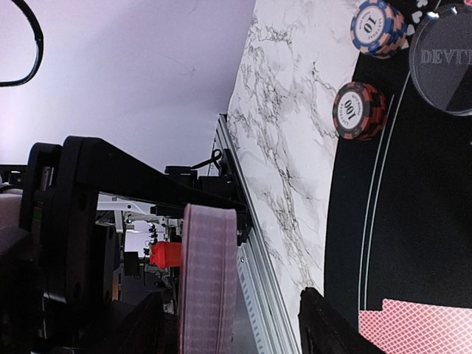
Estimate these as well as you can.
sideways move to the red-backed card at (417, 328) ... right 11.0 cm
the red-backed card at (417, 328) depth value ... 10.3 cm
